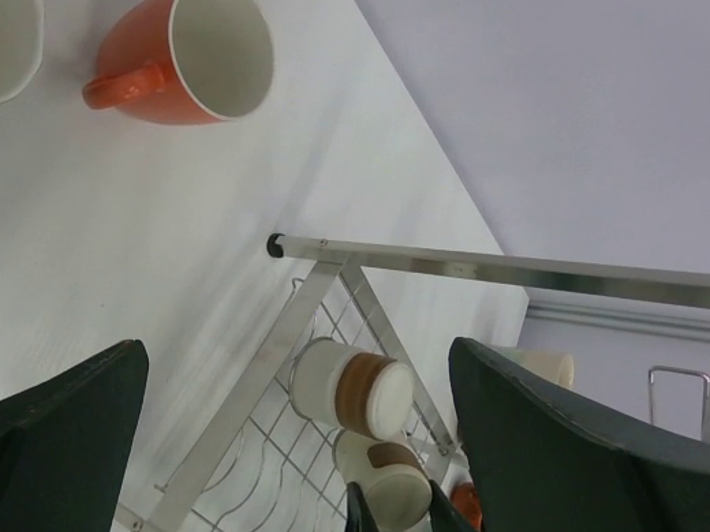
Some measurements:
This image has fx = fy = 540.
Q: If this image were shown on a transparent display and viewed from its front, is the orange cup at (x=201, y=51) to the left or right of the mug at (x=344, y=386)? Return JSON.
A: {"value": "left"}
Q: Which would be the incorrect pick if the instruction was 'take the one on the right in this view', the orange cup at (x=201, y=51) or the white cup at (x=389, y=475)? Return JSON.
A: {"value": "the orange cup"}
